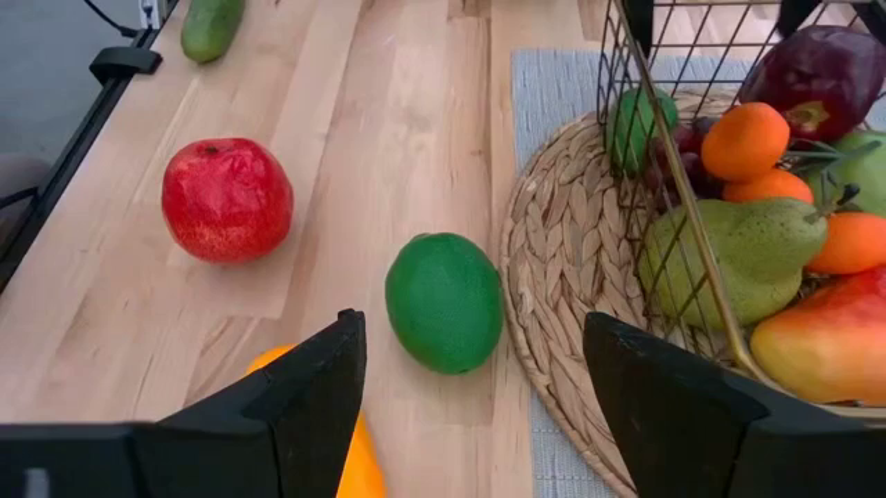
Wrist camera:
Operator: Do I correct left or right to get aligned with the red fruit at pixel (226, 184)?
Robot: left
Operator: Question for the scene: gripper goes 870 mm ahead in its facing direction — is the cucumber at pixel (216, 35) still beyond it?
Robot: No
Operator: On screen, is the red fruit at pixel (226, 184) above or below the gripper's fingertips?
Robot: Above
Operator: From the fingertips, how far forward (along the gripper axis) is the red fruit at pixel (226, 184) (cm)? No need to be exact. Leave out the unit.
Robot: 17
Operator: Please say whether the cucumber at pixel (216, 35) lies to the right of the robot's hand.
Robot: No
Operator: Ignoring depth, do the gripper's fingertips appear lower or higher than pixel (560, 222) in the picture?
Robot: Lower
